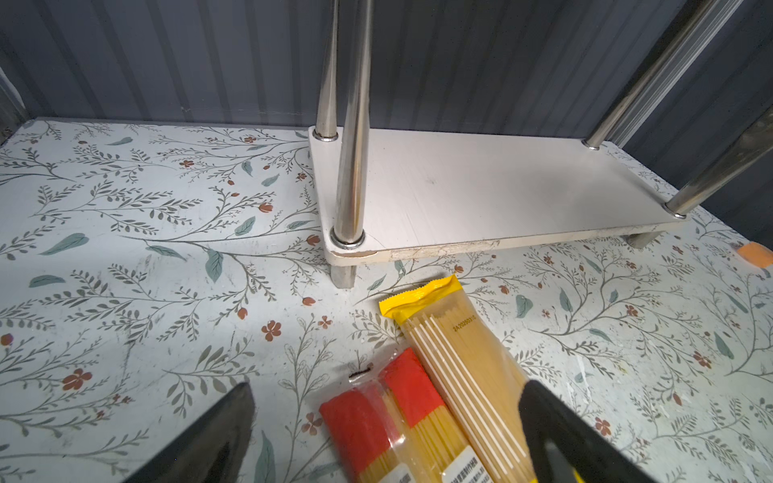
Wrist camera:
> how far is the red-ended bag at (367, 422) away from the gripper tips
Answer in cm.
10.8
